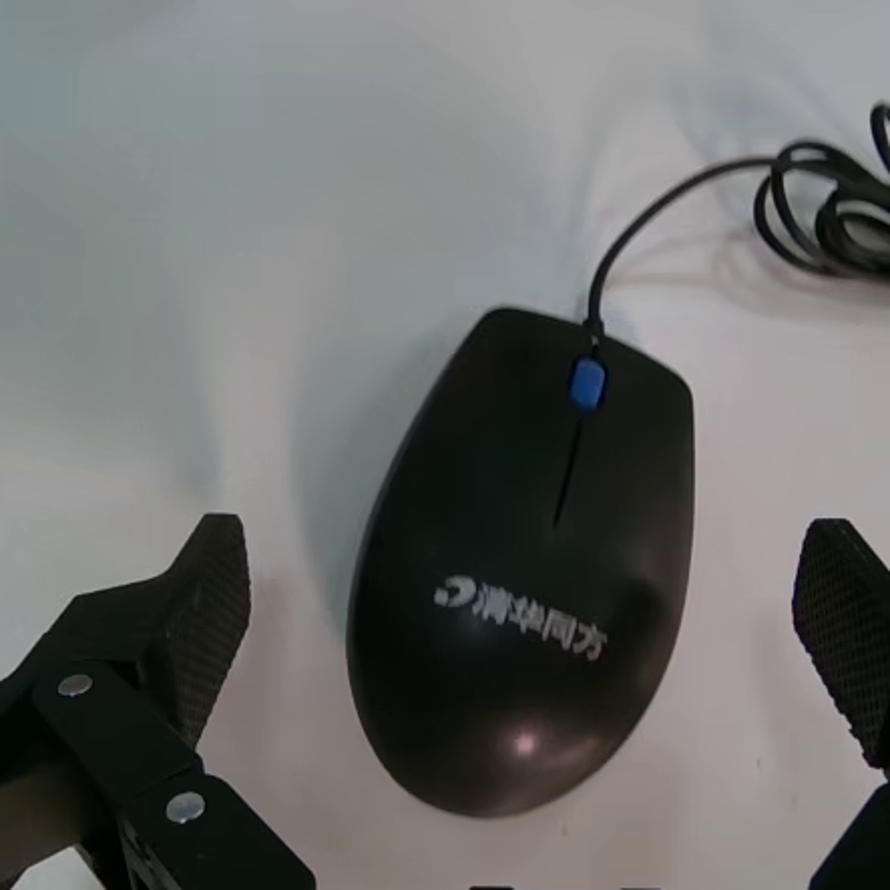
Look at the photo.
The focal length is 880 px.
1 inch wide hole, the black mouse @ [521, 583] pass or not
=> No
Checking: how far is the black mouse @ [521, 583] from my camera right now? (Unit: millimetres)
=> Approximately 164 millimetres
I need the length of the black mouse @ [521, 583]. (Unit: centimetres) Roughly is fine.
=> Approximately 11 centimetres
